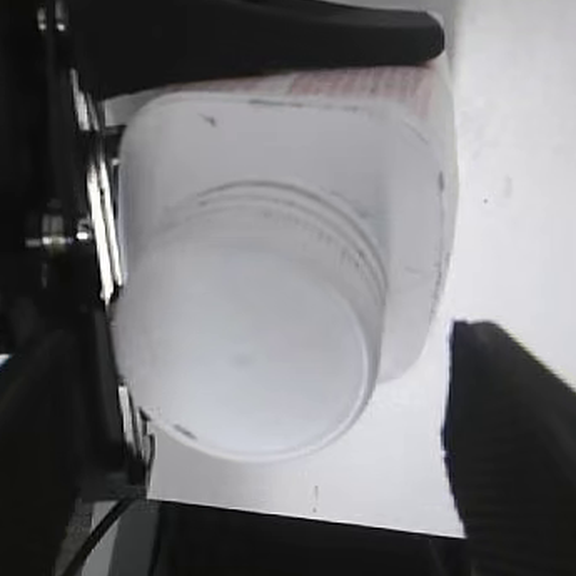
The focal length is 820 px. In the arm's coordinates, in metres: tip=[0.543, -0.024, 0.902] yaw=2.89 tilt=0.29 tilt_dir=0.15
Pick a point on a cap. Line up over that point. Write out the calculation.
Cap: at (244, 354)
Going straight down, the gripper lands at: (264, 387)
Error right in the image ≈ -0.001 m
Error up in the image ≈ 0.009 m
Image right, in the arm's axes = (cos(yaw), sin(yaw)) = (cos(2.89), sin(2.89)) = (-0.969, 0.249)
Image up, in the arm's axes = (-sin(yaw), cos(yaw)) = (-0.249, -0.969)
Move = error right × image right + error up × image up = -0.001 × (-0.969, 0.249) + 0.009 × (-0.249, -0.969) = (-0.001, -0.009) m
New position = tip + move = (0.543, -0.024) + (-0.001, -0.009) = (0.542, -0.033) m
Distance to move = √((-0.001)² + (-0.009)²) = 0.009 m
Lined up before the move (within 0.02 m)? 0.009 < 0.02, so yes
